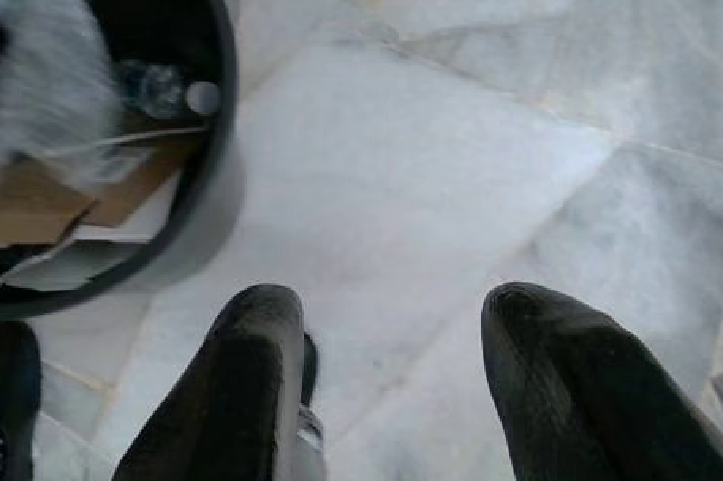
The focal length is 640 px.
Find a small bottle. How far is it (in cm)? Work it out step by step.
Location: (155, 89)
Edge pixels: (163, 117), (172, 66)
Apparent size = sqrt((172 - 163)**2 + (117 - 66)**2) = 52 px
Actual size ~ 4.1 cm
Distance from the camera = focal length * actual size / apparent size = 640 * 4.1 / 52 = 50.5 cm
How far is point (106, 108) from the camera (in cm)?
49.2
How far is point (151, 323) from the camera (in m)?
0.661
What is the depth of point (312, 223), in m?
0.646
